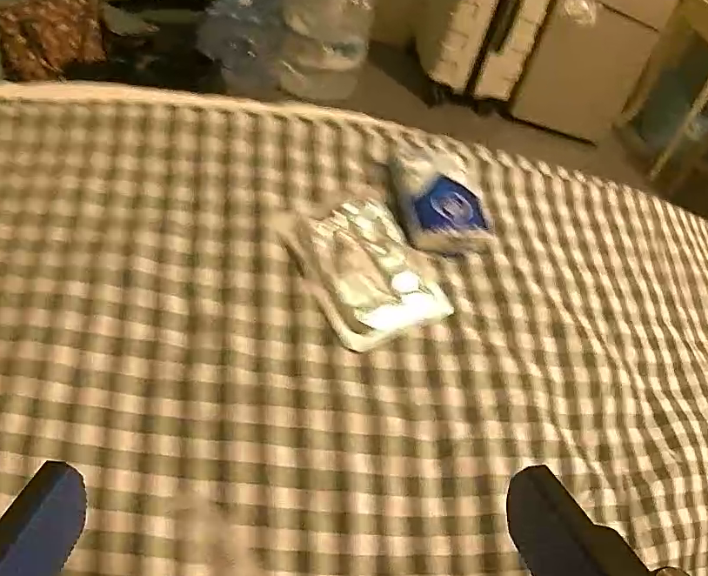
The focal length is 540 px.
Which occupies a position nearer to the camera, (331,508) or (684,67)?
(331,508)

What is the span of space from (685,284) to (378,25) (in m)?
1.66

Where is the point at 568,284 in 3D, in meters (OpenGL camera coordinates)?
(0.151, 0.004, -0.357)

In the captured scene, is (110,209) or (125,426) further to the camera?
(110,209)

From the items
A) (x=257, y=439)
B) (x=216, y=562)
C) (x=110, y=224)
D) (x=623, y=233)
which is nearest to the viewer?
(x=216, y=562)

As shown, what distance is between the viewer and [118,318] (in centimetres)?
26.6

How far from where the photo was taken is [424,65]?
5.283 feet

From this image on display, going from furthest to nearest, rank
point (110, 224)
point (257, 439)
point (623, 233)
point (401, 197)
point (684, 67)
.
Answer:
1. point (684, 67)
2. point (623, 233)
3. point (401, 197)
4. point (110, 224)
5. point (257, 439)

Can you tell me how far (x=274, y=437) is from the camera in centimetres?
25.1

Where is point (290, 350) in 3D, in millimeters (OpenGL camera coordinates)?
(-34, -33, -281)

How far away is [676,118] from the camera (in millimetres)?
1622

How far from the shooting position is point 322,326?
0.29 metres

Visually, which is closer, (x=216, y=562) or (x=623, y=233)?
(x=216, y=562)

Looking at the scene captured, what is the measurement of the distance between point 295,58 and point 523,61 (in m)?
0.69

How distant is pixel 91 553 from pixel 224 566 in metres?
0.06

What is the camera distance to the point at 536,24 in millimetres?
1374

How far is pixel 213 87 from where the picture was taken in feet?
4.45

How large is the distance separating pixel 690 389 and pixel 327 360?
26.7 centimetres

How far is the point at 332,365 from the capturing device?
0.920 ft

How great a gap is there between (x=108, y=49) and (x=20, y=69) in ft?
0.90

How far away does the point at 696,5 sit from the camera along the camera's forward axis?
1.39 metres

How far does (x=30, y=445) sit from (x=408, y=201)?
0.26 m

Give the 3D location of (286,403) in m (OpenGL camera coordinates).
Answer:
(-0.033, -0.058, -0.262)
